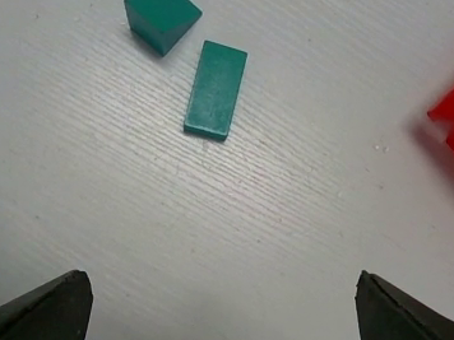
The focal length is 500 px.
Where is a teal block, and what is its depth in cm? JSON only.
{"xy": [222, 63], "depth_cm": 27.5}
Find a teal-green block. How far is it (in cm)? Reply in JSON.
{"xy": [162, 14], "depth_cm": 25.9}
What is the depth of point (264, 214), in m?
0.290
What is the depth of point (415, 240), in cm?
30.4
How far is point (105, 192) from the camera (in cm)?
27.8
